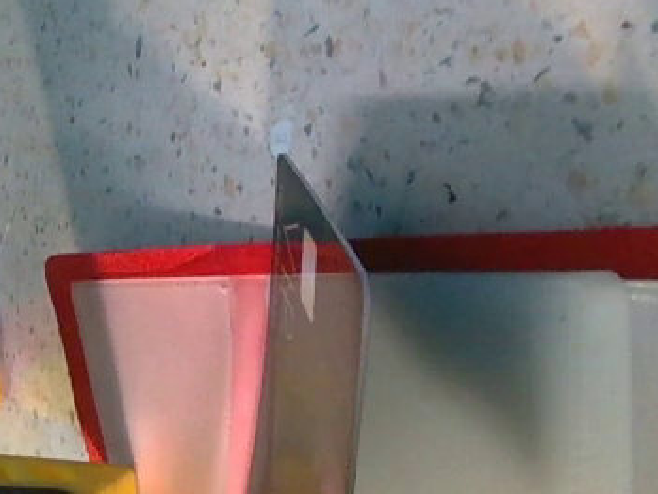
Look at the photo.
Which is at less depth: the surface at (x=357, y=293) or the surface at (x=82, y=293)? Reply in plain English.
Answer:
Comparing the surface at (x=357, y=293) with the surface at (x=82, y=293), the nearer to the camera is the surface at (x=357, y=293).
Can you estimate how far the surface at (x=357, y=293) is from the surface at (x=82, y=293)? Reply in plain English.
Answer:
Measured in 3D, the distance from the surface at (x=82, y=293) to the surface at (x=357, y=293) is 12.0 cm.
How far would I have to move to get from the surface at (x=108, y=230) to the surface at (x=549, y=479) in a straight line? Reply in plain English.
Answer:
Between the surface at (x=108, y=230) and the surface at (x=549, y=479), the distance is 13.7 cm.
Which of these is closer to the viewer: the surface at (x=108, y=230) or the surface at (x=591, y=428)? Reply in plain English.
Answer:
Between the surface at (x=108, y=230) and the surface at (x=591, y=428), the one closer to the camera is the surface at (x=591, y=428).
If you stretched a string from the surface at (x=227, y=402) straight to the surface at (x=591, y=428), how long would it be? Reply in plain English.
Answer:
Measured point to point, the surface at (x=227, y=402) and the surface at (x=591, y=428) are 8.0 cm apart.
depth from camera for the surface at (x=608, y=400)
Reply in plain English.
Answer:
From the viewpoint of this photo, the surface at (x=608, y=400) is 9.1 cm away.
Would you say the surface at (x=227, y=402) or the surface at (x=549, y=479) is farther from the camera? Reply in plain English.
Answer:
Looking at the surface at (x=227, y=402) and the surface at (x=549, y=479), the one further back is the surface at (x=227, y=402).
